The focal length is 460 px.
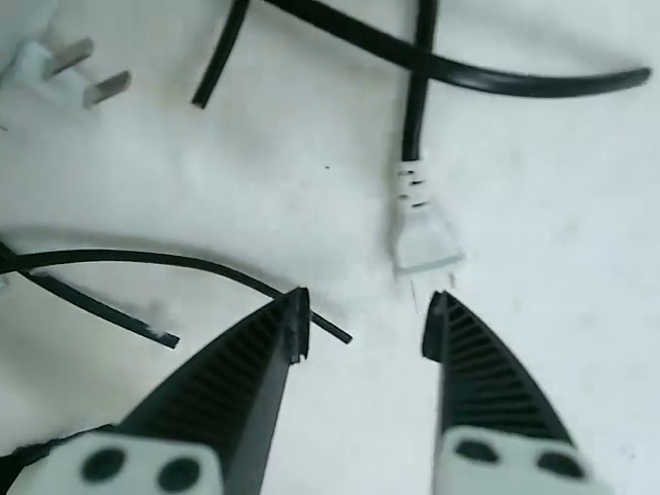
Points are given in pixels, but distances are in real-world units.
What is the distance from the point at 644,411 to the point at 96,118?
0.226 metres

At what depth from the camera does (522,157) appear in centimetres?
13.7

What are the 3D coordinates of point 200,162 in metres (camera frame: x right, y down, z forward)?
(-0.043, -0.026, 0.143)

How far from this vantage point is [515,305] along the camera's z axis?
0.540ft

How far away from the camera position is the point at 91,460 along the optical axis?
0.071 m

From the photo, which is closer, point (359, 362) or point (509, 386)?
point (509, 386)

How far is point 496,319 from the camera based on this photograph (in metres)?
0.168

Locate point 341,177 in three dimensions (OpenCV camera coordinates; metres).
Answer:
(0.000, -0.022, 0.143)

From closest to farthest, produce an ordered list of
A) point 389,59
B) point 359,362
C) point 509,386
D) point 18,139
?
point 509,386 → point 389,59 → point 18,139 → point 359,362

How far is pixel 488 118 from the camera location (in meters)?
0.132

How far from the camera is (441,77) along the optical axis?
11.8 centimetres

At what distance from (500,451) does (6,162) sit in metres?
0.160

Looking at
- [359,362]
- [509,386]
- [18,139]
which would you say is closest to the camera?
[509,386]

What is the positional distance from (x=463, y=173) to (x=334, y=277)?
0.056 m

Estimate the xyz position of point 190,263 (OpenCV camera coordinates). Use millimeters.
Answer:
(-51, 5, 159)

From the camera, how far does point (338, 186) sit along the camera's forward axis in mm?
145

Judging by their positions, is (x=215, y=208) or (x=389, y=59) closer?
(x=389, y=59)

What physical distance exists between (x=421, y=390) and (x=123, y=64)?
0.154 m

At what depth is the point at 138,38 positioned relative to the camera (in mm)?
125

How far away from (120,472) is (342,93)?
0.103 m

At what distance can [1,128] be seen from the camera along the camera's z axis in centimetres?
13.9

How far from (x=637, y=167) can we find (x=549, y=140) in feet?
0.093

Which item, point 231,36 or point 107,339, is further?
point 107,339
